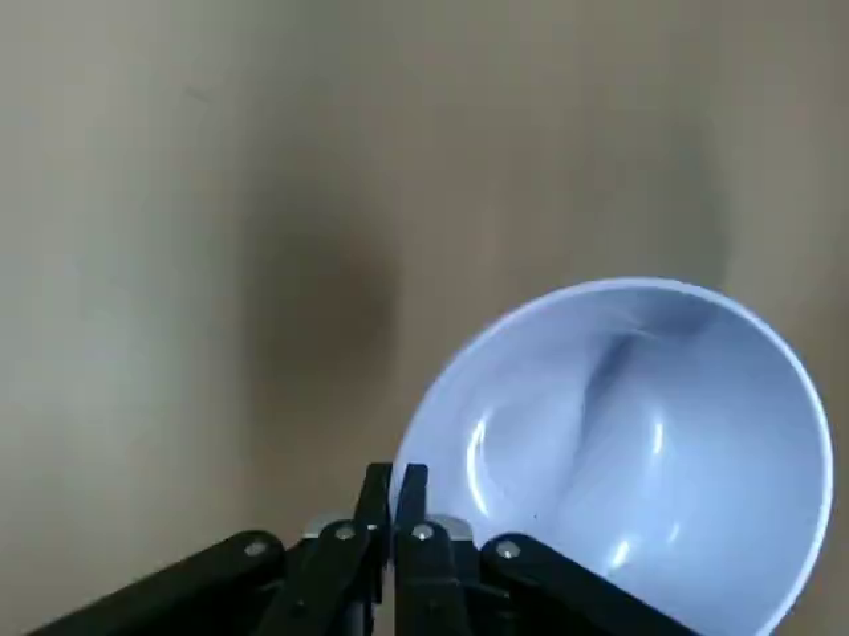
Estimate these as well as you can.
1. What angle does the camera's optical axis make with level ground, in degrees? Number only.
79
